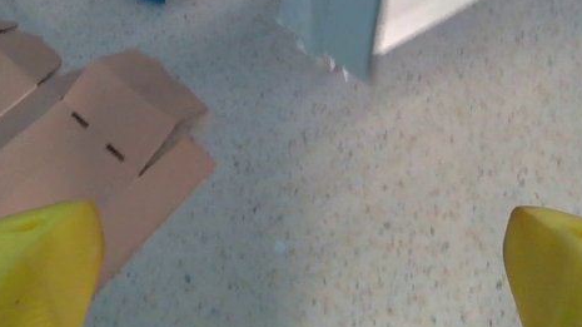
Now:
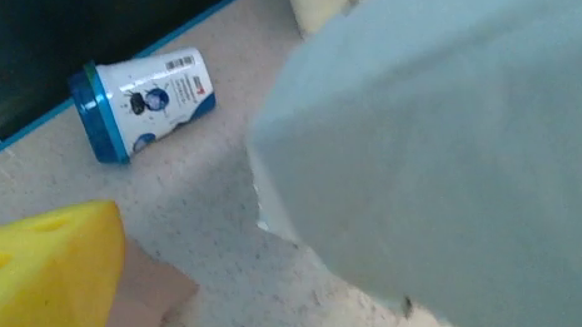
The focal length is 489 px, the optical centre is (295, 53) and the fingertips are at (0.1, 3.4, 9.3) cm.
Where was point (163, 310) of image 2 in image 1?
[176, 119]
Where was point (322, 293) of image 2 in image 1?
[310, 134]
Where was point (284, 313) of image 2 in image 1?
[276, 143]
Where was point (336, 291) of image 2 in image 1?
[321, 135]
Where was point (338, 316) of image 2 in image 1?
[319, 153]
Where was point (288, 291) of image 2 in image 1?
[282, 127]
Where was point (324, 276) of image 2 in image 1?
[315, 121]
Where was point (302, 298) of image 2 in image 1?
[293, 134]
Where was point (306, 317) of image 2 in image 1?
[293, 150]
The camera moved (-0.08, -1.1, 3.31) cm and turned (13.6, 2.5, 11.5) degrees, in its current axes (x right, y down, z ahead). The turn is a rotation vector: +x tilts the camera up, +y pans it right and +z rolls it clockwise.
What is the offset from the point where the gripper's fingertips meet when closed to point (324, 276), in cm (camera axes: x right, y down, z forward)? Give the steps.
Match in image 1: (315, 121)
Lens distortion: small
With the camera's turn undone = (315, 121) rotated by (-13.6, -2.5, -11.5) degrees = (320, 241)
Shift in y = 241 - 276 = -35 px
Pixels from centre = 241 - 53 = 188 px
Depth = (focal length * move down - pixels from centre * move ahead) / shift = (489 * (-1.1) - 188 * 3.31) / (-35) = (-537.9 - 622.28) / (-35) = -1160.18 / (-35) = 33.1 cm
Right of the camera = (x - centre x) * depth / focal length = (324 - 295) * 33.1 / 489 = 2.0 cm
Down from the camera = (y - centre y) * depth / focal length = (276 - 53) * 33.1 / 489 = 15.1 cm
From the fingertips = (right, down, depth) - fingertips = (2.0, 15.1, 33.1) - (0.1, 3.4, 9.3) = (1.9, 11.7, 23.8) cm
Is that point where the fingertips would close? no
